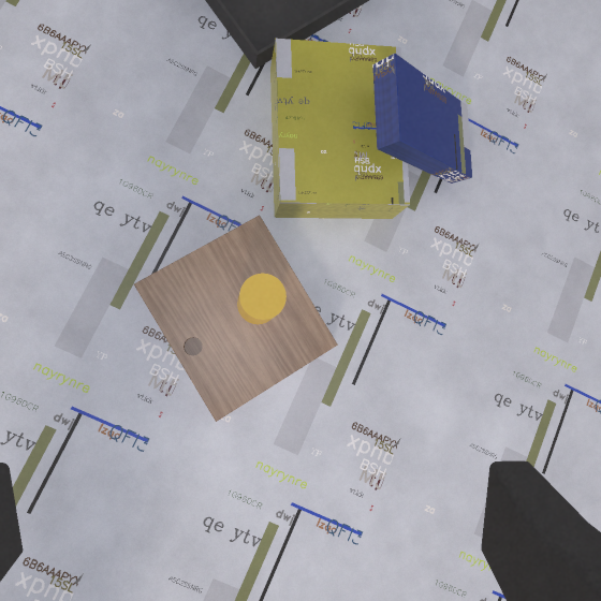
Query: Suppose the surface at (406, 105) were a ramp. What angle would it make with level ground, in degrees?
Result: about 36 deg
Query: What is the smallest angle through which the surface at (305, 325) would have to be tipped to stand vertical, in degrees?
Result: about 90 deg
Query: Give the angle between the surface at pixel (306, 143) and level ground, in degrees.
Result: about 0 deg
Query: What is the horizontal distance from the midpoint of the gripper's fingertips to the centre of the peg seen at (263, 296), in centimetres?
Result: about 6.9 centimeters
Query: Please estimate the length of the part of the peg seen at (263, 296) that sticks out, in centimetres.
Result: about 4.4 centimeters
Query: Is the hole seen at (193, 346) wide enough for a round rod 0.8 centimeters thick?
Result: yes
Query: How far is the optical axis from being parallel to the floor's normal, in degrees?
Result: about 11 deg
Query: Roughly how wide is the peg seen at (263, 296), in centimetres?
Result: about 2.8 centimeters
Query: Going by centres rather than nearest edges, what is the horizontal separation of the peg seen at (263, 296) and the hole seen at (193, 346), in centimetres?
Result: about 5.2 centimeters
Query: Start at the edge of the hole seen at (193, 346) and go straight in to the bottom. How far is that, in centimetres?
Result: about 0.6 centimeters
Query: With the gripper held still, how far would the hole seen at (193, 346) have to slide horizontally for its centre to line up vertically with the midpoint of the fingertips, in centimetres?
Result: about 4.6 centimeters
